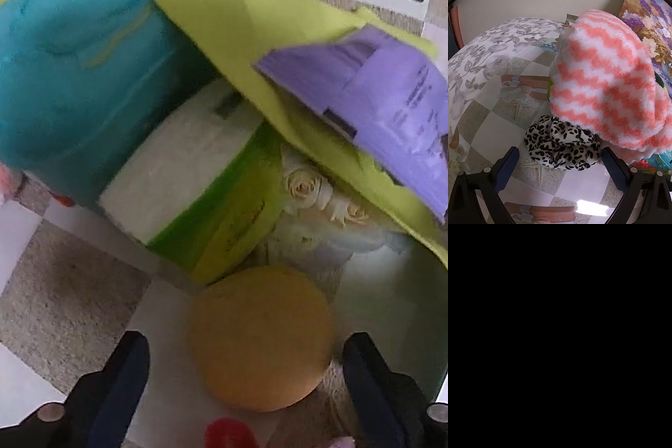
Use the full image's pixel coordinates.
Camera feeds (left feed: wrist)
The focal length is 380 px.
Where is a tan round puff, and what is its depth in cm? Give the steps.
Pixel: (262, 340)
Edges: (196, 368), (332, 309)
Span in the image = √((332 - 196)² + (368 - 309)²) = 148 px
Real span ≈ 4.9 cm
Distance = focal length · real span / span in the image = 380 · 4.9 / 148 = 12.6 cm
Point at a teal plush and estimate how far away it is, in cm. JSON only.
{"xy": [64, 75], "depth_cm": 7.2}
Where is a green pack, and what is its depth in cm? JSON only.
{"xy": [194, 185], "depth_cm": 8.4}
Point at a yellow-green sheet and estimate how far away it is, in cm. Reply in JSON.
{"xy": [237, 6], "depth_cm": 8.5}
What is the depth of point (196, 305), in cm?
12.6
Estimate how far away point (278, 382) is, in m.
0.113
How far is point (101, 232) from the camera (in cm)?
15.4
